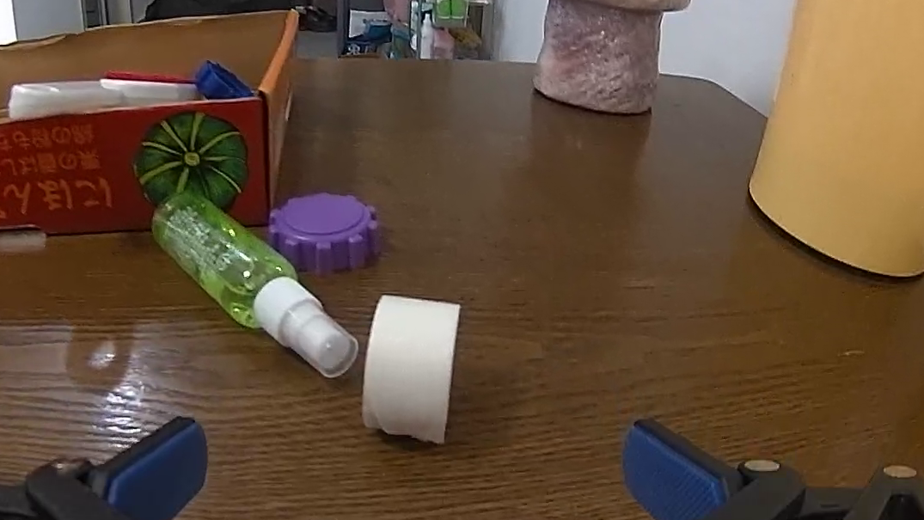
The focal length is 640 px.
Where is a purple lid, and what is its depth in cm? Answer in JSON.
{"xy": [321, 232], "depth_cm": 29.4}
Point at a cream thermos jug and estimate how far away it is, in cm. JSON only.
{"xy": [904, 15], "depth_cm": 24.5}
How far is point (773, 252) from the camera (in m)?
0.333
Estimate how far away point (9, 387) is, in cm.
21.9
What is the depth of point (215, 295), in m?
0.262
